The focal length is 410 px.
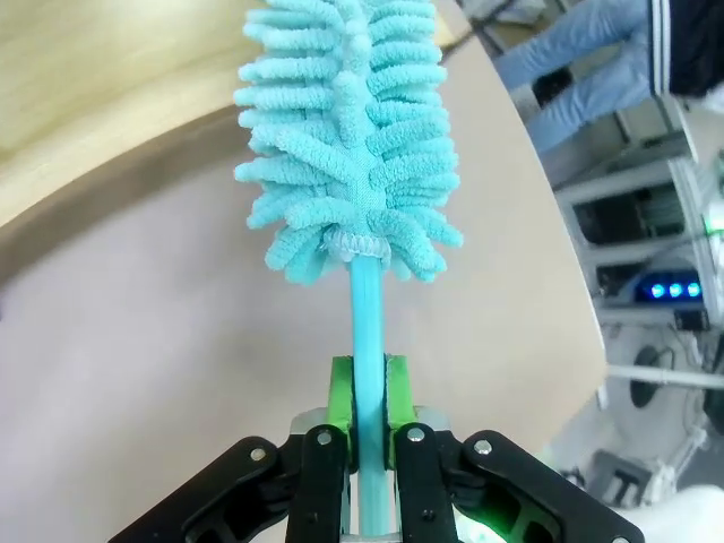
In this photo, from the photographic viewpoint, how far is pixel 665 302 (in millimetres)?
1304

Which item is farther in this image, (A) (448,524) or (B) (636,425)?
(B) (636,425)

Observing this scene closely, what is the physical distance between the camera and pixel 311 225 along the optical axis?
0.119 metres

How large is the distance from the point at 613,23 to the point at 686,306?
1020 millimetres

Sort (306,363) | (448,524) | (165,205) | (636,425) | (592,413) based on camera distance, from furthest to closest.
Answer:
(636,425), (592,413), (306,363), (165,205), (448,524)

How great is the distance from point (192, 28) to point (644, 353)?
2.353 metres

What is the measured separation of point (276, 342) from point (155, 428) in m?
0.133

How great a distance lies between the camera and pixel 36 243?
27.1 centimetres

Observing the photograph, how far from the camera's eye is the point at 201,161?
12.99 inches

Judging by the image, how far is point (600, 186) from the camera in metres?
1.268

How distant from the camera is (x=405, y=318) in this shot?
1.298 feet

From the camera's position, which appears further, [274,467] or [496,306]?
[496,306]

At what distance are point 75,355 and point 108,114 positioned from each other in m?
0.222

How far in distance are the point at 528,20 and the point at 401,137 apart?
2093 millimetres

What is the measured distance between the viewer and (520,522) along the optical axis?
84mm

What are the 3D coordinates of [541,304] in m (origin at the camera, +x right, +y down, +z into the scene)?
(0.217, 0.033, 0.466)

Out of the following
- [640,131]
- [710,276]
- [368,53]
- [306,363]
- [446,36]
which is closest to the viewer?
[368,53]

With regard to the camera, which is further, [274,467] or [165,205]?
[165,205]

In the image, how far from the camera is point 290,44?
0.121m

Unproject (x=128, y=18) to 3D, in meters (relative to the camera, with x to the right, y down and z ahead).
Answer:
(-0.127, -0.140, 0.165)

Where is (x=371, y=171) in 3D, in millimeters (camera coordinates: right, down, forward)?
(3, -32, 122)

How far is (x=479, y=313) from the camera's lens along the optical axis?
1.408ft

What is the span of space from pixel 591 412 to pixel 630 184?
1069 millimetres
